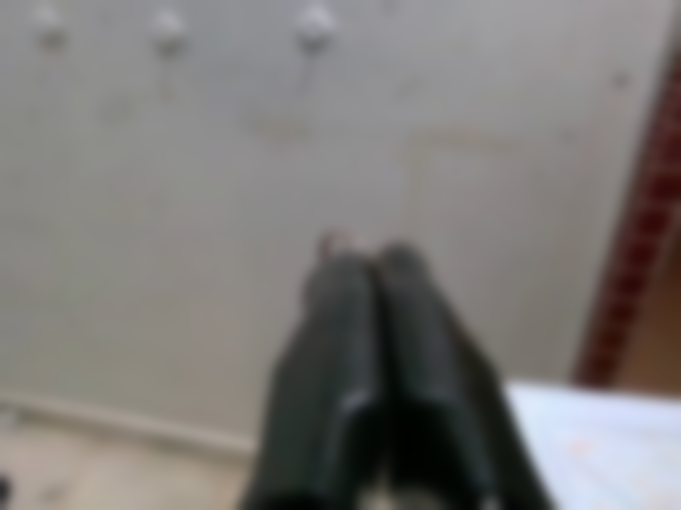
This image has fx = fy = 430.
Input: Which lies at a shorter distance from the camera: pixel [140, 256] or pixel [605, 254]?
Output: pixel [605, 254]
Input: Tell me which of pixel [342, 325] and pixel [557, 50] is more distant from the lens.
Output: pixel [557, 50]
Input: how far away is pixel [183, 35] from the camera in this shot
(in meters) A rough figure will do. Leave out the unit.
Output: 0.68
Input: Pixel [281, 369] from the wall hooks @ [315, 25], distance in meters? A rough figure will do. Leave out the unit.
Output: 0.65
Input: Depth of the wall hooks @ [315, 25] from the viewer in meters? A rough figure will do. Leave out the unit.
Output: 0.62
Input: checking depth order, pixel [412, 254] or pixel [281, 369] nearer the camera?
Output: pixel [281, 369]
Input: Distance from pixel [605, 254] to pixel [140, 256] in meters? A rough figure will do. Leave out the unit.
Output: 0.82
